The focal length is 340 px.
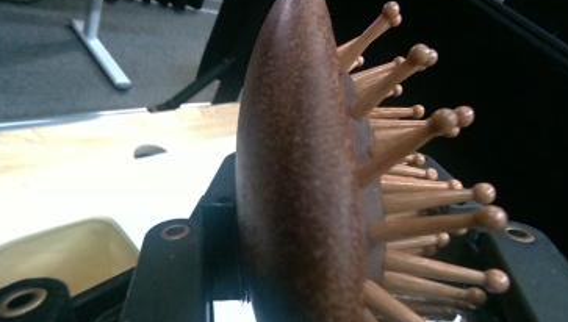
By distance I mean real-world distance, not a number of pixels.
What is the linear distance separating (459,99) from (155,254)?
3.699 feet

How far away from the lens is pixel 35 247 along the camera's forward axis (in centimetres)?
20.4

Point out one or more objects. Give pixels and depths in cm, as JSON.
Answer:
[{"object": "hairbrush", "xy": [315, 203], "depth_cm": 5.8}]

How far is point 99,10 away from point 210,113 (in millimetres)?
1280

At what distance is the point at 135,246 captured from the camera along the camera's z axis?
21.9cm

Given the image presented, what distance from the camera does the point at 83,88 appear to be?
1.392 metres

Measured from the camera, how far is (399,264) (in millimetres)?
73

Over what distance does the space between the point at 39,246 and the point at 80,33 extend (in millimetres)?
1719

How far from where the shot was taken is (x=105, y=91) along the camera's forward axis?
143.8cm

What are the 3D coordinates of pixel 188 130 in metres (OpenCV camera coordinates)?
(-0.147, -0.047, 0.530)

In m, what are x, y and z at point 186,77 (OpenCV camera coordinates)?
(-0.507, -0.438, 1.796)

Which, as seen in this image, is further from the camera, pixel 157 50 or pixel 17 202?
pixel 157 50

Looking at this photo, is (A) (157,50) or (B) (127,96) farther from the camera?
(A) (157,50)

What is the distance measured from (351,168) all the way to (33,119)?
1.422 metres

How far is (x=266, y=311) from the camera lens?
2.40 inches

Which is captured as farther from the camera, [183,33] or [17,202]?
[183,33]

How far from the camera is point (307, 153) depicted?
6.1 cm

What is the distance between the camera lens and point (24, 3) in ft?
5.279
